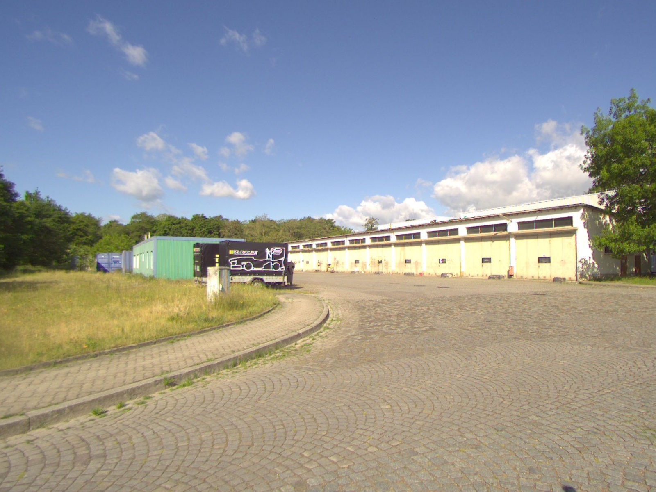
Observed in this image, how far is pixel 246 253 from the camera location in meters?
19.6

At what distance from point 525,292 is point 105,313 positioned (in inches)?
655

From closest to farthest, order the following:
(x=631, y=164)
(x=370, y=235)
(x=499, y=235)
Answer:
(x=631, y=164) < (x=499, y=235) < (x=370, y=235)

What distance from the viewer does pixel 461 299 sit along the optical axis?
586 inches

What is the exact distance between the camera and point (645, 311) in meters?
11.1

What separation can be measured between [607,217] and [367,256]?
30401mm

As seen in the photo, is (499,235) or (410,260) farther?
(410,260)

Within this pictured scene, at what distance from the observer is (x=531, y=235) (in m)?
33.4

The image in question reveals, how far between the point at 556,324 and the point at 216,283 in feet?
27.3

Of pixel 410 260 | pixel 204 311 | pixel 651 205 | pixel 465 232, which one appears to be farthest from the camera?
pixel 410 260

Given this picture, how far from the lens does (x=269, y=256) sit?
20.2 meters

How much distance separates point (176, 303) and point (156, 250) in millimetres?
18901

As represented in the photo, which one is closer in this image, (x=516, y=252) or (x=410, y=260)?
(x=516, y=252)

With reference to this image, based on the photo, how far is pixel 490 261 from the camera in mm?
37280

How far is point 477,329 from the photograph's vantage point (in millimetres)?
8606

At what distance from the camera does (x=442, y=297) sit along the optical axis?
52.5ft

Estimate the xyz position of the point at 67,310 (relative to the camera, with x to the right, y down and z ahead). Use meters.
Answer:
(-5.89, 1.39, 9.37)

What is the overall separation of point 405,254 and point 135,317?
1686 inches

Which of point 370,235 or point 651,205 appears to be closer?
point 651,205

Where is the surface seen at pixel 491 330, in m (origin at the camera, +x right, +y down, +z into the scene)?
(3.47, 1.72, 8.40)

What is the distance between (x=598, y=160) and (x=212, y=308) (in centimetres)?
3051

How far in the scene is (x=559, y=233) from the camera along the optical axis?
31.2m

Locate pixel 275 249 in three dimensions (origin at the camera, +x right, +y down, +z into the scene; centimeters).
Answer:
(-261, 18, 2025)
